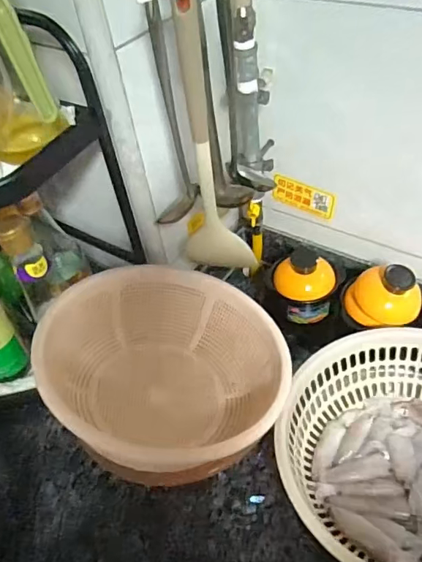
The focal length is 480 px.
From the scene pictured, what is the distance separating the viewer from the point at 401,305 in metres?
0.613

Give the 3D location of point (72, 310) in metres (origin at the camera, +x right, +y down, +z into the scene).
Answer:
(-0.163, 0.035, 0.564)

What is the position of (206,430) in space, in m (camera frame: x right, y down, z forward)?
(-0.005, 0.179, 0.570)

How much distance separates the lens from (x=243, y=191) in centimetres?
58.2

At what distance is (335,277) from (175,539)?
40.2cm

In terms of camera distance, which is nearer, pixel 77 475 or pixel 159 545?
pixel 159 545

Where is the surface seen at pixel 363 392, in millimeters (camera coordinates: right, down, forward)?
(199, 146, 618)

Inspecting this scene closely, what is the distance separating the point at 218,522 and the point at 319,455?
0.470 feet

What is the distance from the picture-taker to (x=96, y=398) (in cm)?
55.5

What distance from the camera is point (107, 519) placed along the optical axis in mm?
571

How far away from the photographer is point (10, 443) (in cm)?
63.9

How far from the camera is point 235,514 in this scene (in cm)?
55.3

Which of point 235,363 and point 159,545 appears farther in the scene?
point 235,363

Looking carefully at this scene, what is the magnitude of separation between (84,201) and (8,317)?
191 millimetres

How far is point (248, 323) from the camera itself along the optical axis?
60.7 cm

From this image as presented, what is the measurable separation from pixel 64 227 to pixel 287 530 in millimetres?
456

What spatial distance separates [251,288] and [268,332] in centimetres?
21.7

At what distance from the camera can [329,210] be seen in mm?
695

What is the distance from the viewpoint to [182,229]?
2.232 feet

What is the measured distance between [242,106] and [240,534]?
50.7 centimetres
